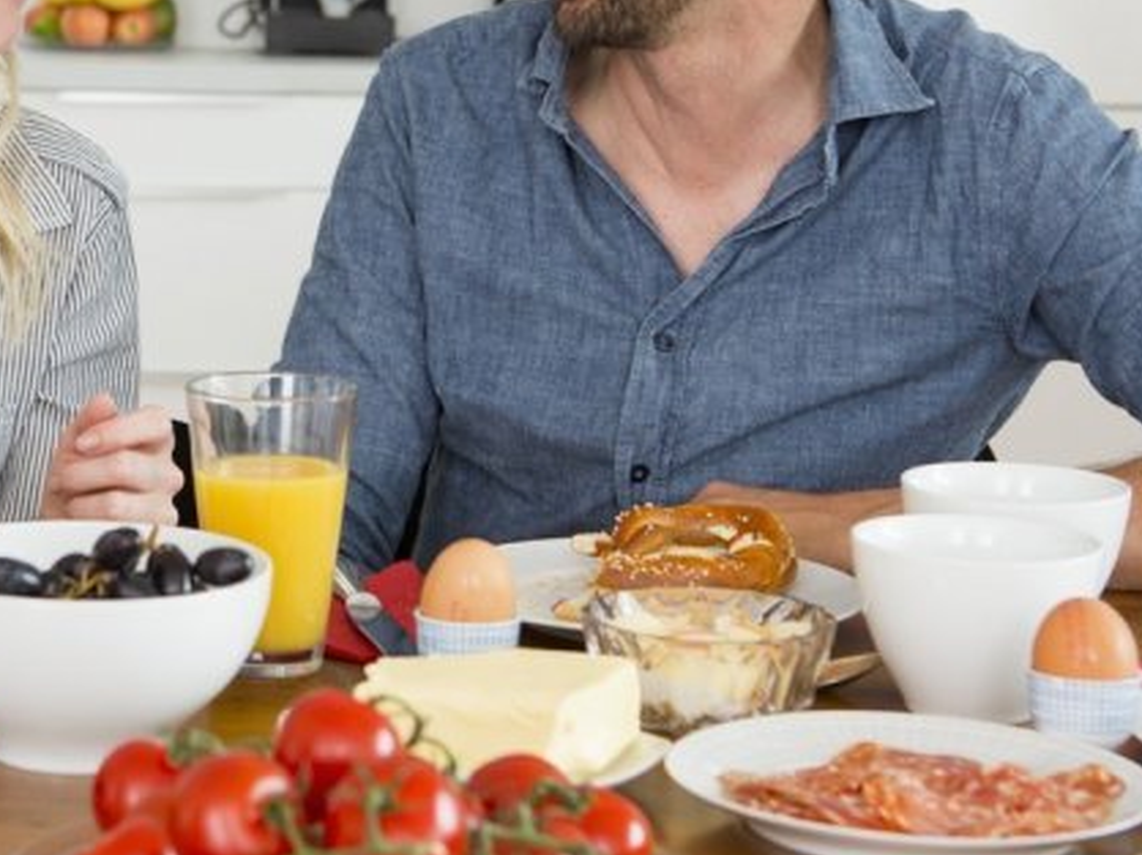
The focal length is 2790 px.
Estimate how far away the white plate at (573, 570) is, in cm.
168.6
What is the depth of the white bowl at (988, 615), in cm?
143.8
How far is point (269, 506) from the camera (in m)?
1.546
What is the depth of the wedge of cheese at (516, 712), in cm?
126.0
